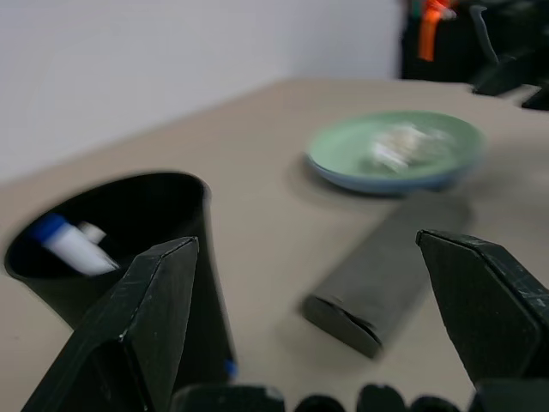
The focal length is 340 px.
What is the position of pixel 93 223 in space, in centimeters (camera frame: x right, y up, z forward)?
(-9.7, -0.9, 18.0)

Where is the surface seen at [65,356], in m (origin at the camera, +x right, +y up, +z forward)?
(-0.035, -0.025, 0.056)

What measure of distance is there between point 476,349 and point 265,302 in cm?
17.4

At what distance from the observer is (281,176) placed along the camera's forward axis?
0.410m

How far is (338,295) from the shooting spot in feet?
0.691

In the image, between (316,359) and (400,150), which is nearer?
(316,359)

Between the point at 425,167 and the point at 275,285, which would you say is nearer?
the point at 275,285

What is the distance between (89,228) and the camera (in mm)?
178

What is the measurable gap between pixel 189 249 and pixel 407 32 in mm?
1196

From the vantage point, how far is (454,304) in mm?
85

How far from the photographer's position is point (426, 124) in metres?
0.442

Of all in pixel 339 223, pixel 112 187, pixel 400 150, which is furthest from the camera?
pixel 400 150

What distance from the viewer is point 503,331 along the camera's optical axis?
0.219ft

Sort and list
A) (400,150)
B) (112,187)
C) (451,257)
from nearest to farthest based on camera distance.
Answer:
(451,257) < (112,187) < (400,150)

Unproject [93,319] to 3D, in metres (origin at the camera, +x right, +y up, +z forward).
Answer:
(-0.033, -0.020, 0.061)

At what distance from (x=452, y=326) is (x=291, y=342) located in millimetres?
139

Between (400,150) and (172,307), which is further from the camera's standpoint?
(400,150)

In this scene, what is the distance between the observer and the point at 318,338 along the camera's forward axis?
21.1cm

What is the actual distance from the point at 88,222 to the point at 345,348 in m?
0.163

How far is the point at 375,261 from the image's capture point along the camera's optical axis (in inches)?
9.22

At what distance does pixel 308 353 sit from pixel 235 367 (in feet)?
0.145

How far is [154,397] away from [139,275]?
0.024 metres

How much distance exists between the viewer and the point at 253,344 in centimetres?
21.2
